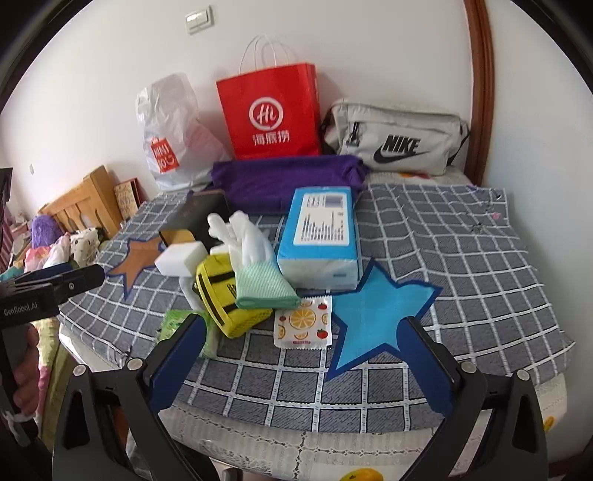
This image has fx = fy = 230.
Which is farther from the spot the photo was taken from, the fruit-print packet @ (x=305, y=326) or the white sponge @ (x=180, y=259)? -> white sponge
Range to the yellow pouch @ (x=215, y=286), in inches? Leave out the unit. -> 10.2
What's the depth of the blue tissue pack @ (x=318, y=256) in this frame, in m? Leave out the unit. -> 0.247
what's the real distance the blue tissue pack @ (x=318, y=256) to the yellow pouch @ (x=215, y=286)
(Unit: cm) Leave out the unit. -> 12.8
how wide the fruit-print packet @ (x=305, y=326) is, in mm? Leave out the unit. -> 62
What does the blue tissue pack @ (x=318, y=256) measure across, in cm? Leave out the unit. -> 8.8
